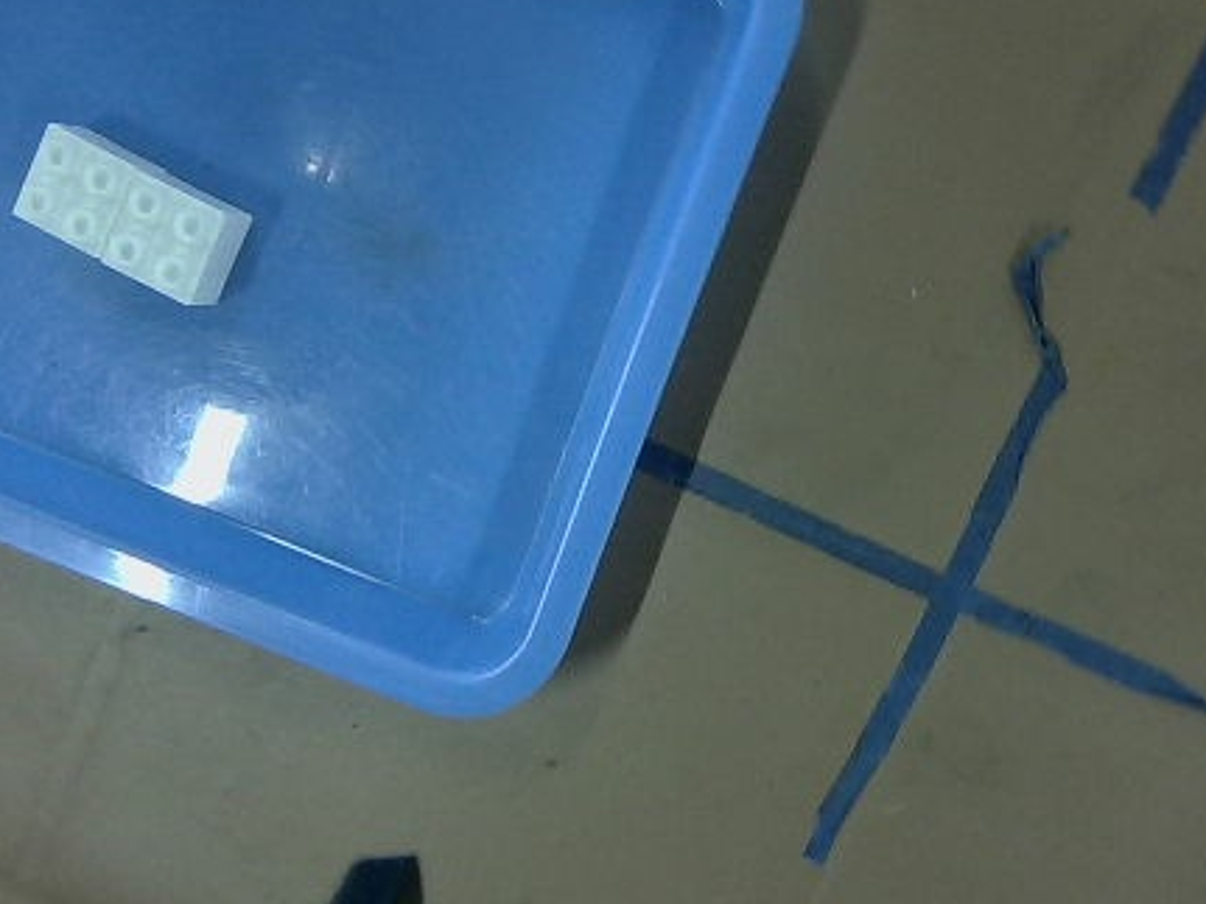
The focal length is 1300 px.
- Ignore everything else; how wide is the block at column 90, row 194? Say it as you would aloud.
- three centimetres
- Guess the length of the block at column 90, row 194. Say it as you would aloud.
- seven centimetres
